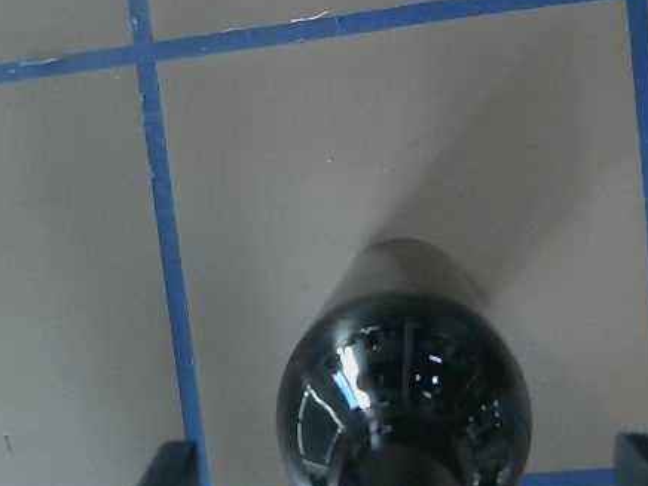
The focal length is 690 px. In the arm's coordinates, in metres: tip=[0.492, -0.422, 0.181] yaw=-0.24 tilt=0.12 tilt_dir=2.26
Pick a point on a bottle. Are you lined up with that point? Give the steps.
Bottle: at (402, 400)
Going straight down, the gripper lands at: (403, 451)
Error right in the image ≈ -0.001 m
Error up in the image ≈ 0.007 m
Image right, in the arm's axes = (cos(yaw), sin(yaw)) = (cos(-0.24), sin(-0.24)) = (0.971, -0.238)
Image up, in the arm's axes = (-sin(yaw), cos(yaw)) = (0.238, 0.971)
Move = error right * image right + error up * image up = -0.001 * (0.971, -0.238) + 0.007 * (0.238, 0.971) = (0.001, 0.007) m
Target = tip + move = (0.492, -0.422) + (0.001, 0.007) = (0.493, -0.415) m
Distance to move = sqrt(0.001^2 + 0.007^2) = 0.007 m
Lined up (within 0.02 m)? 0.007 < 0.02, so yes
